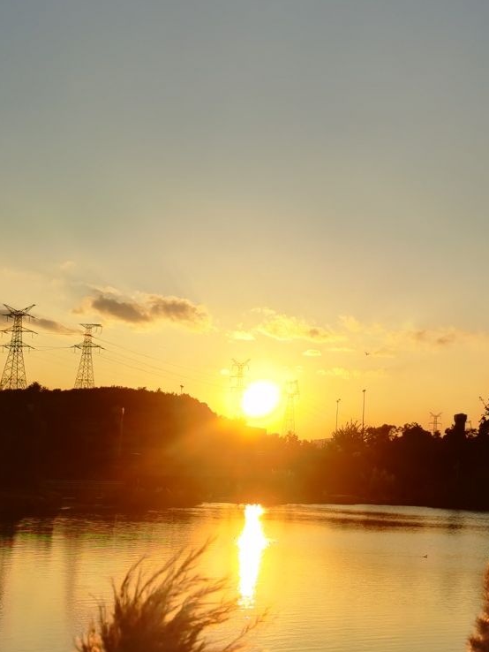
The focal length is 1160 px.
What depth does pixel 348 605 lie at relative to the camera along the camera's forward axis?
84.8 ft

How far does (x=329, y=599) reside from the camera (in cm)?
2708

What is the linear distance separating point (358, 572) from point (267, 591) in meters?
6.60

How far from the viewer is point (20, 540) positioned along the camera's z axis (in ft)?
133

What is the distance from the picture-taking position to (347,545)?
145 ft

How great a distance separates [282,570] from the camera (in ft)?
111

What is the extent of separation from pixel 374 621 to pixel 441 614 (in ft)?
7.00

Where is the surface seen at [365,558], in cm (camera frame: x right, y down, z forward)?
(403, 774, 3812)

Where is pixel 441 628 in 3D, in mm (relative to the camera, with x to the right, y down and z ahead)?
(3919, 6026, 22699)

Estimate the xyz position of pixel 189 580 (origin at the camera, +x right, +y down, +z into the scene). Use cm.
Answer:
(-7, 35, 157)

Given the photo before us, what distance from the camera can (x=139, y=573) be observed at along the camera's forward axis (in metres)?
1.61

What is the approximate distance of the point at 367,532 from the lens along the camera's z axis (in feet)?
173

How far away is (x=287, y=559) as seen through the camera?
123 feet

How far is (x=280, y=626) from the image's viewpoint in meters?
22.7

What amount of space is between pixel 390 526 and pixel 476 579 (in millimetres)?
25547
